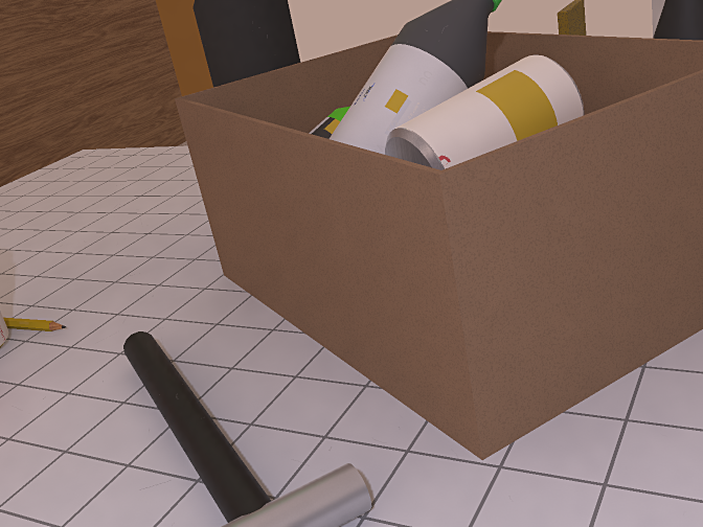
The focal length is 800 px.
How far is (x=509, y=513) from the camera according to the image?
407 mm

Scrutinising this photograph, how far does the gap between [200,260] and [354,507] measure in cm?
44.0

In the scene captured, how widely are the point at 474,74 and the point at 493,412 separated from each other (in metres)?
0.242

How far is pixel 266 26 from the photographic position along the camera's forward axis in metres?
0.730

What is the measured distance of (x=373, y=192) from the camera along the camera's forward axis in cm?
44.4

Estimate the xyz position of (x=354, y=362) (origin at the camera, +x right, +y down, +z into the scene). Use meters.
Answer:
(0.002, 0.069, 0.559)

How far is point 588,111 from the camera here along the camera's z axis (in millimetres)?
636

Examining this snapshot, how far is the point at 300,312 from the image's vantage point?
616mm

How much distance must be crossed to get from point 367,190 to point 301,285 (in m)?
0.161

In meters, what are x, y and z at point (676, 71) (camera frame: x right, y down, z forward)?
(0.225, -0.133, 0.552)

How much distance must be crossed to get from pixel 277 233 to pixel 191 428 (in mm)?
168

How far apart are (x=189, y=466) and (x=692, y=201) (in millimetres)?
347

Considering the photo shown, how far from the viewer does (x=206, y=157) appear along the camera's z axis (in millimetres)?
676

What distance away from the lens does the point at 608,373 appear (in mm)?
486

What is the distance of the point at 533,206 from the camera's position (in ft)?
1.369

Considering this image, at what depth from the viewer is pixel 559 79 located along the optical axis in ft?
1.678

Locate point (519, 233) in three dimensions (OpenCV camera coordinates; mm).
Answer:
(88, -16, 417)
